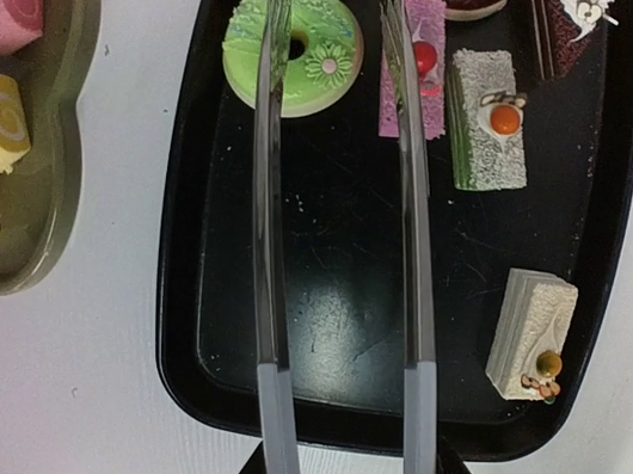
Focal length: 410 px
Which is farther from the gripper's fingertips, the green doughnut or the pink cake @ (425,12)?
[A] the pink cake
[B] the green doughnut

A

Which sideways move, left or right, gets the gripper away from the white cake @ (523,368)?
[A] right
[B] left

B

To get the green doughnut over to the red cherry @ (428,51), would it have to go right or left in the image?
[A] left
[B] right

B

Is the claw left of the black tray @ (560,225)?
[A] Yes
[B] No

A

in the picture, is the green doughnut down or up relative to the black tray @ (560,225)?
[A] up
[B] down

A

